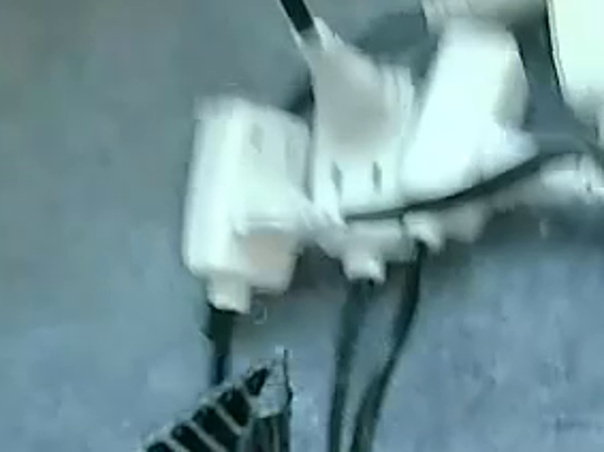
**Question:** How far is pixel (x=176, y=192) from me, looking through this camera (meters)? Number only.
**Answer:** 0.320

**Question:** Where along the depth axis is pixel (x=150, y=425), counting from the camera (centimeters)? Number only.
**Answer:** 29.8

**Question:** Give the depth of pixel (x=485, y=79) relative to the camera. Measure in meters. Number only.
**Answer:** 0.259

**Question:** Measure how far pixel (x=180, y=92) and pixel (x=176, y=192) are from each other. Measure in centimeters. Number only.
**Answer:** 3.6

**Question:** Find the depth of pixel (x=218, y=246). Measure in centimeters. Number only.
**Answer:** 27.3

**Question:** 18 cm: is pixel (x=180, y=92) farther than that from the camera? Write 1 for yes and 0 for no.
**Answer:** 1

